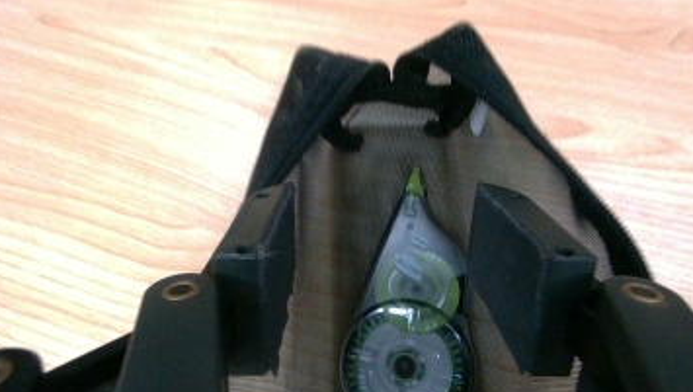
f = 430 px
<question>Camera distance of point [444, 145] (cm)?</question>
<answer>19.3 cm</answer>
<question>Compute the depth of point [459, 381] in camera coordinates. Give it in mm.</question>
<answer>131 mm</answer>
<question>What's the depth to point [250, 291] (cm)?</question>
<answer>7.3 cm</answer>
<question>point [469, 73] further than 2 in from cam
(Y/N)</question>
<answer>Y</answer>
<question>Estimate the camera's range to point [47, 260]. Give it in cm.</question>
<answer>19.0 cm</answer>
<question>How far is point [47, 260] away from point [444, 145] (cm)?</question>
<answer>18.8 cm</answer>
